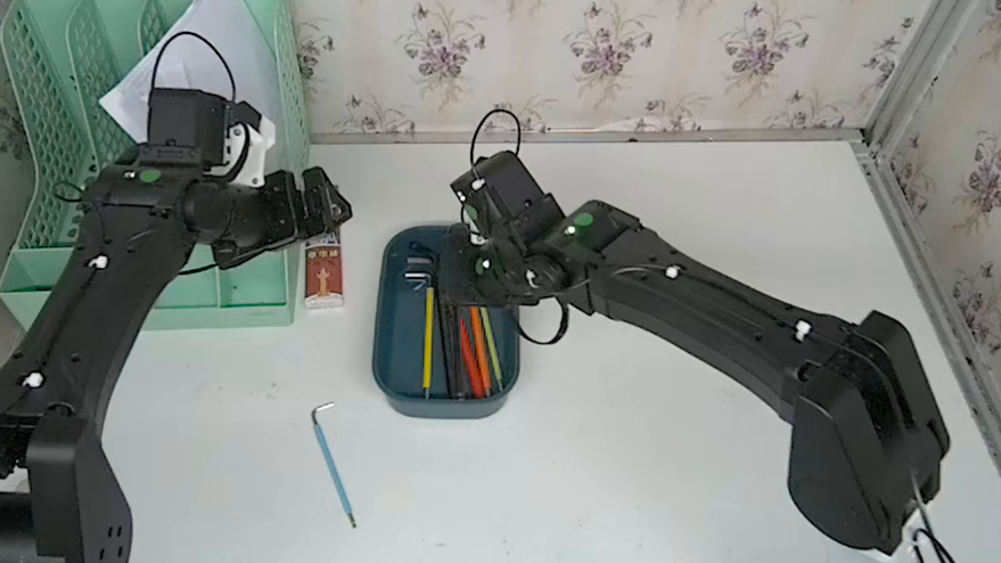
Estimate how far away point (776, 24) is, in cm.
114.5
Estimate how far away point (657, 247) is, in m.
0.627
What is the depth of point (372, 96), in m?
1.224
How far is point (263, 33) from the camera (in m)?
1.066
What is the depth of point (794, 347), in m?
0.529
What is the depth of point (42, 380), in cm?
47.5
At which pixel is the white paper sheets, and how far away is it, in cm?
(214, 46), 75.5 cm
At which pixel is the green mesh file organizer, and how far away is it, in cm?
(65, 46), 97.5 cm
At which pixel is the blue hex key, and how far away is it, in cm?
(325, 453), 92.4 cm
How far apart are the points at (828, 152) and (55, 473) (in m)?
1.120
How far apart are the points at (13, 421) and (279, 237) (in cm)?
32.9
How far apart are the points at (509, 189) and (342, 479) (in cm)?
40.8
